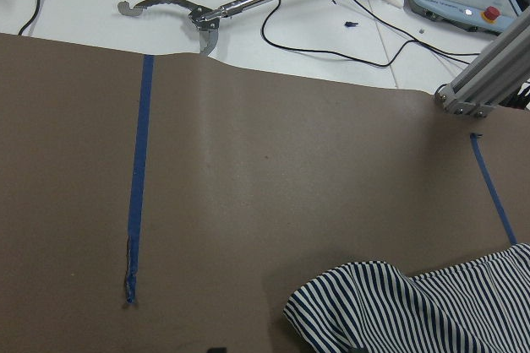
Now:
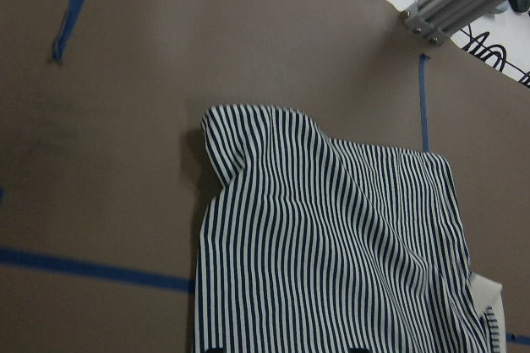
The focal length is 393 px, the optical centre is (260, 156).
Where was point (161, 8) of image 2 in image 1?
[212, 197]
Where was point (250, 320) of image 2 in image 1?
out of view
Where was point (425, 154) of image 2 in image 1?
[513, 249]
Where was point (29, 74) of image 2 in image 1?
[110, 330]
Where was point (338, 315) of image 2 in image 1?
out of view
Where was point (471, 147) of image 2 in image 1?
out of view
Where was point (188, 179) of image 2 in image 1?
out of view
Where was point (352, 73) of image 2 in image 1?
[410, 186]
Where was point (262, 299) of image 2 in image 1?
out of view
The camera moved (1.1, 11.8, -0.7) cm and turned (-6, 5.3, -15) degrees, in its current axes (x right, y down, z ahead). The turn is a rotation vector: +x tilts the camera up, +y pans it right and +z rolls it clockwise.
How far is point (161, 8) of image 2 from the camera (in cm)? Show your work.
Match in image 1: (212, 197)
Lens distortion: small
With the camera's turn undone = (212, 197) rotated by (6, -5.3, 15) degrees = (171, 138)
Parallax in y = 138 - 8 = 130 px
Pixels from centre = 138 - 156 = -18 px
Depth = (focal length * move down - pixels from centre * move ahead) / parallax = (393 * 11.8 - (-18) * (-0.7)) / 130 = (4637.4 - 12.6) / 130 = 4624.8 / 130 = 35.6 cm
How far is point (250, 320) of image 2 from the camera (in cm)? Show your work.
Match in image 1: out of view, so can't triangulate
Depth: about 30.0 cm
